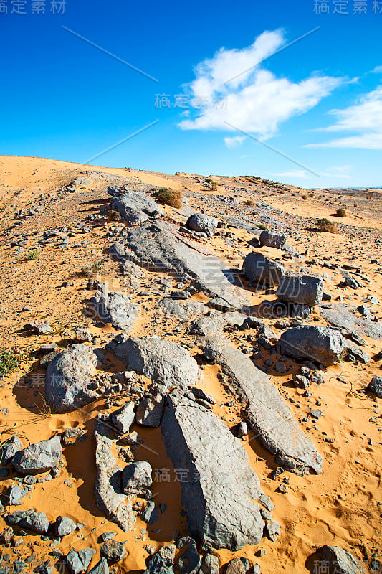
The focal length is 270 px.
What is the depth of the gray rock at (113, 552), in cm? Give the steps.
Opposite edges: (100, 552), (126, 552)
Physical size ~ 28.1 cm
Apparent size = 126 - 100 = 26 px
Distance = focal length * physical size / apparent size = 270 * 28.1 / 26 = 291.8 cm
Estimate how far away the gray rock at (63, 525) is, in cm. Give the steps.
Opposite edges: (54, 527), (76, 527)
Physical size ~ 24.5 cm
Apparent size = 76 - 54 = 22 px
Distance = focal length * physical size / apparent size = 270 * 24.5 / 22 = 300.7 cm
